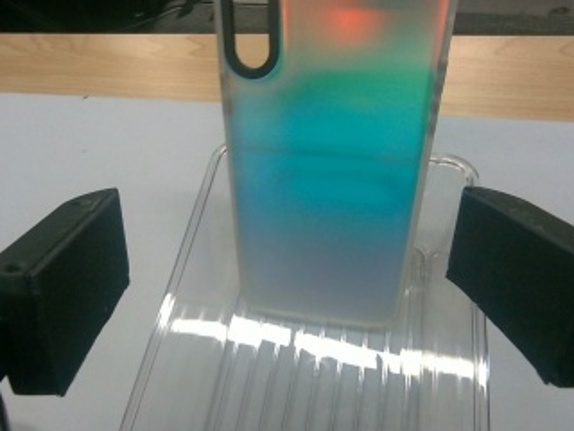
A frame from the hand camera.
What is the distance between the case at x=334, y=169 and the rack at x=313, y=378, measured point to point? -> Best guess: 9.7 cm.
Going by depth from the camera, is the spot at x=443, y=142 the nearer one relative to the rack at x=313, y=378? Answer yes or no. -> No.
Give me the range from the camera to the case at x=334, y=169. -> I'd estimate 14.8 cm.
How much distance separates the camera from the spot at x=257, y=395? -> Roughly 17.8 cm.
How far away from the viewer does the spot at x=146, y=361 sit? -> 19.2 cm.
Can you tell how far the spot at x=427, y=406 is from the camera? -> I'd estimate 16.8 cm.
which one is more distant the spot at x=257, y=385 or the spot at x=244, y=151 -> That's the spot at x=257, y=385.
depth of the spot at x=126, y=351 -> Depth: 19.6 cm.
